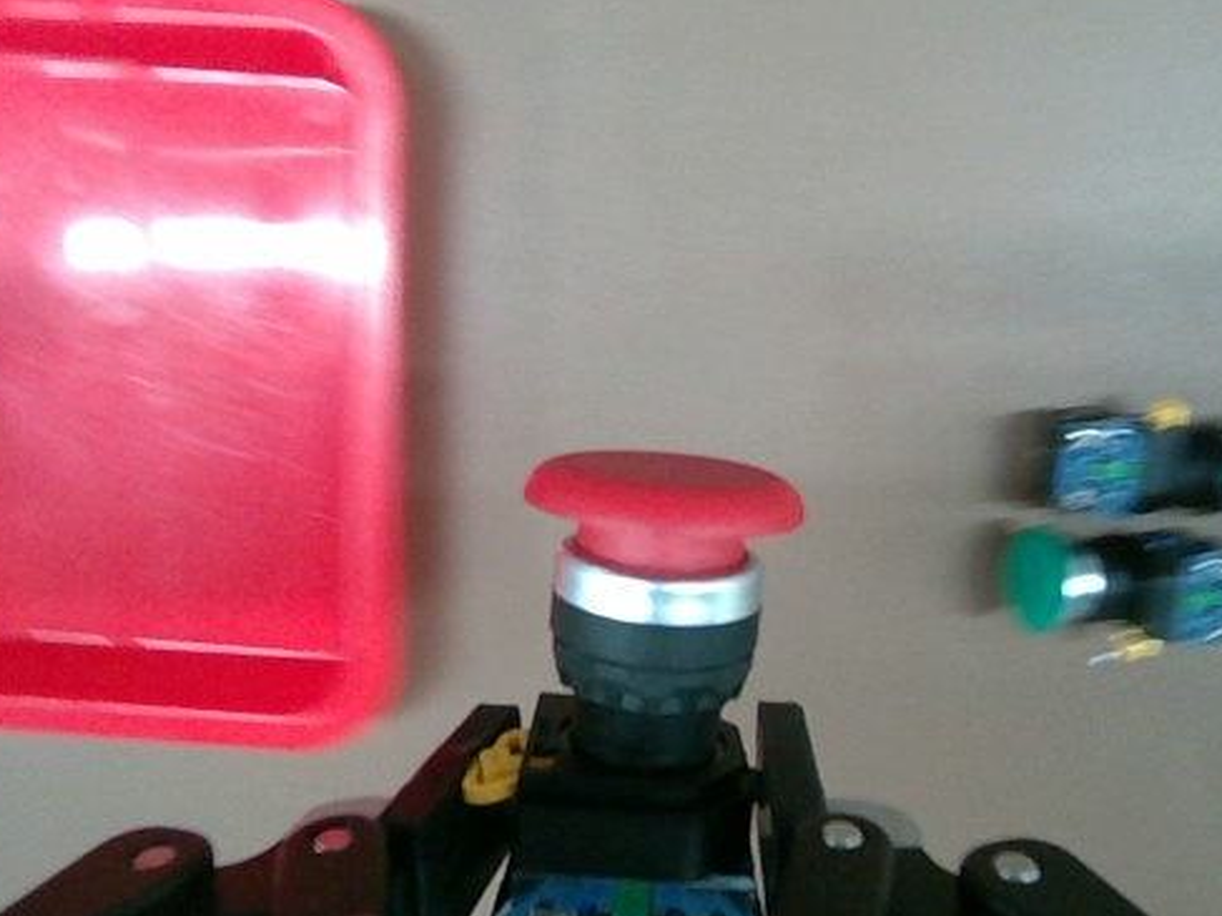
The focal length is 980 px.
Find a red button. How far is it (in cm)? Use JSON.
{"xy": [661, 515], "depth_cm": 12.2}
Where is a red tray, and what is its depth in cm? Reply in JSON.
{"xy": [141, 174], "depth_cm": 34.6}
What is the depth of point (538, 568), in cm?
36.9
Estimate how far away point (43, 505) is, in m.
0.368
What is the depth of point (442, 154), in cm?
34.3
